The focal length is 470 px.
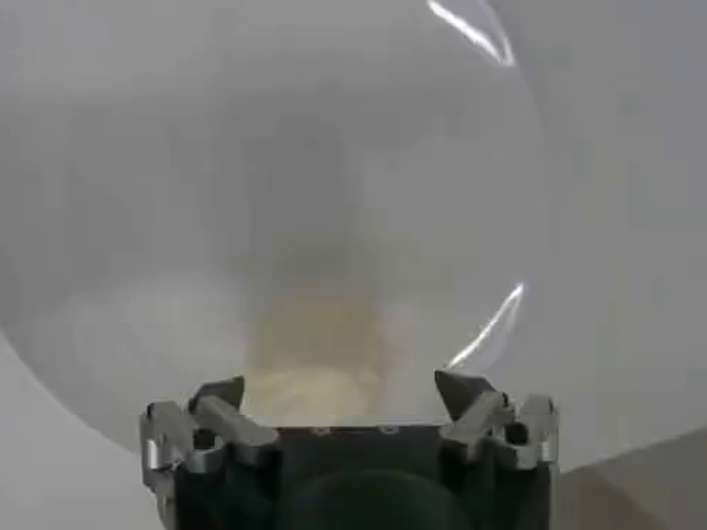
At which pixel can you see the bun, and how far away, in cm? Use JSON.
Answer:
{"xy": [304, 378], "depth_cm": 27.1}

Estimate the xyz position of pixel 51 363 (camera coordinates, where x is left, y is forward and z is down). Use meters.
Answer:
(0.154, 0.226, 0.050)

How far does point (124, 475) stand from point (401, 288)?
0.19 metres

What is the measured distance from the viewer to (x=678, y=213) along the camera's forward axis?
14.08 inches

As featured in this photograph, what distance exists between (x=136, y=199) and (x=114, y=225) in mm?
17

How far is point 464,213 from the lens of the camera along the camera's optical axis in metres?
0.30

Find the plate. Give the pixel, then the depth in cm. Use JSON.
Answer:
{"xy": [147, 202], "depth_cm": 23.9}

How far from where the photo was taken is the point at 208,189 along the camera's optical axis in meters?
0.25

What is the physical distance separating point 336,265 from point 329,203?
0.118ft

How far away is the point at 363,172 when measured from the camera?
0.28 meters

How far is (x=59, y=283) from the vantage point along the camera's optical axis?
8.89 inches

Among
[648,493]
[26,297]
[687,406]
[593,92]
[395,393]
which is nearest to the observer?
[26,297]

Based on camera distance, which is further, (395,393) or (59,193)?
(395,393)

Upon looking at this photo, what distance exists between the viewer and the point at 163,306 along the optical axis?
24.5 centimetres

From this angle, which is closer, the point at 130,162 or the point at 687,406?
the point at 130,162

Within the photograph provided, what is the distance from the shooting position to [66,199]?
22.5 cm

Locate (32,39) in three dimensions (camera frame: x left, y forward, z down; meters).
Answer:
(0.152, 0.211, -0.107)

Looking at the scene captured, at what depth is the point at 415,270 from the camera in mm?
290

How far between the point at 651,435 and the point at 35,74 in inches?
18.30
